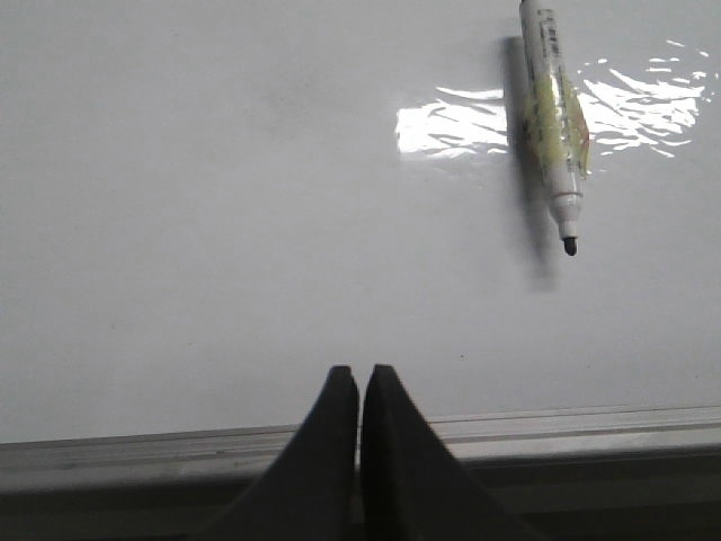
- Give me the depth of the marker at x=552, y=108. [centimetres] A rough figure will do.
- ~25 cm.
- farther from camera: the spot at pixel x=557, y=442 or the spot at pixel x=222, y=182?
- The spot at pixel x=222, y=182.
- At what distance from the camera does the spot at pixel x=402, y=157 appear? [centimetres] A rough figure will do.
- ~27 cm.
- how far away is the spot at pixel x=47, y=462 from the camera in this shot
[centimetres] A rough figure will do.
- ~22 cm.
- The spot at pixel x=316, y=171 is how far from the camera? [centimetres] A rough figure will do.
- ~26 cm.
- How far is the spot at pixel x=567, y=370 from me, looking through this camera? [centimetres] A rough figure will do.
- ~24 cm.
